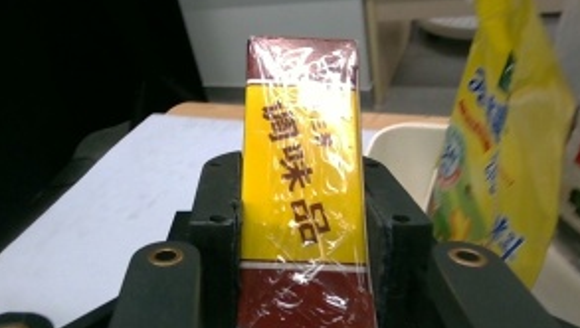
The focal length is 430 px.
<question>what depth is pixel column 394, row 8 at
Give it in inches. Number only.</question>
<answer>55.1</answer>
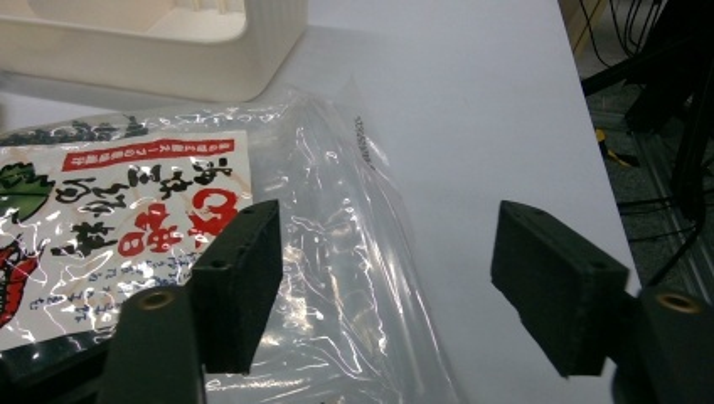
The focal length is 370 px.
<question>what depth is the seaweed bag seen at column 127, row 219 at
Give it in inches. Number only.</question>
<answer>5.9</answer>
